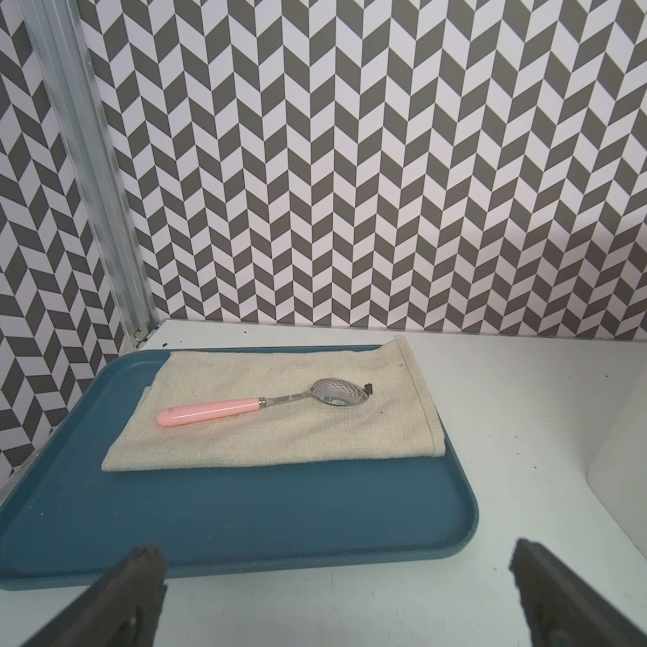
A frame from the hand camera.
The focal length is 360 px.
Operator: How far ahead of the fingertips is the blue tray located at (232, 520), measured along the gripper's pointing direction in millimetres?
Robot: Around 106 mm to go.
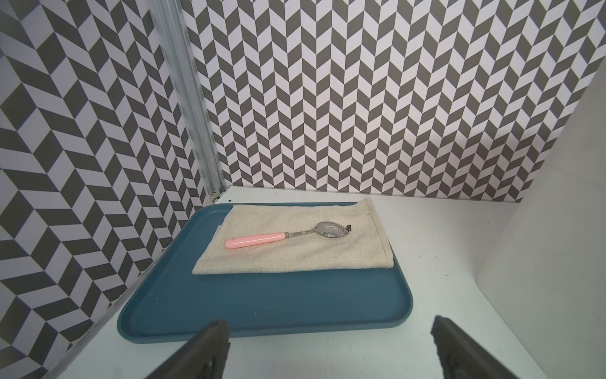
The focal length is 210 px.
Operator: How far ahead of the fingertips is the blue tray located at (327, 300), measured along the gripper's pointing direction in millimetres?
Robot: Around 112 mm to go.
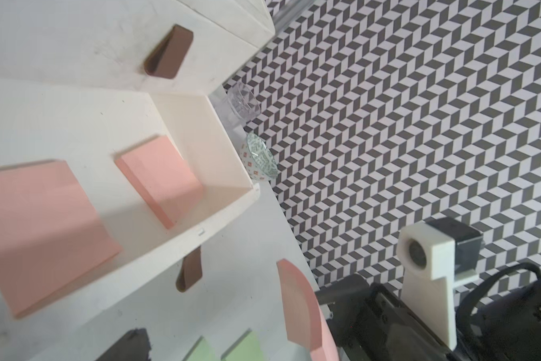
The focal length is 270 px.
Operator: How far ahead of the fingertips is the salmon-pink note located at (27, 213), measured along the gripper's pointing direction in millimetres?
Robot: Around 82 mm to go.
